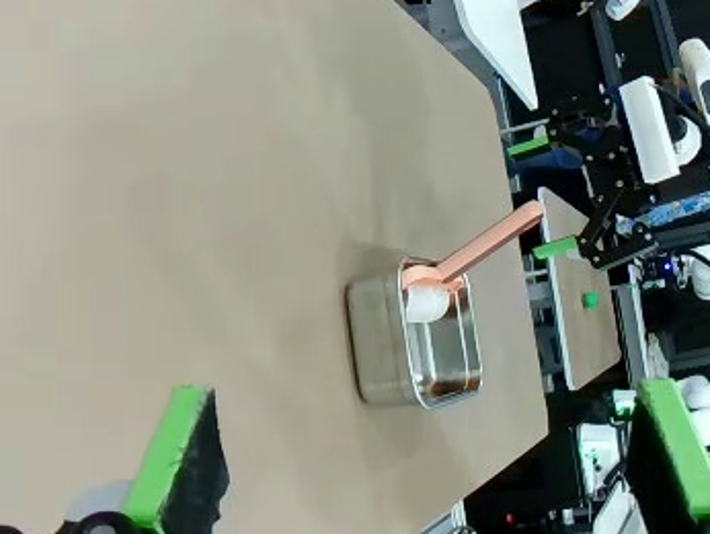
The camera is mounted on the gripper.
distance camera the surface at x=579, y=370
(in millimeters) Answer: 2178mm.
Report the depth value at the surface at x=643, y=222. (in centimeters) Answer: 61.2cm.
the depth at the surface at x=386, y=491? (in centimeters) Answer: 62.3cm.
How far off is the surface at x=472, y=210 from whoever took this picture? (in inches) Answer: 39.2in.
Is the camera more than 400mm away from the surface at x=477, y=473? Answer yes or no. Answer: Yes.
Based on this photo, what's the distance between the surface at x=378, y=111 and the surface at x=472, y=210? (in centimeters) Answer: 28.8cm.
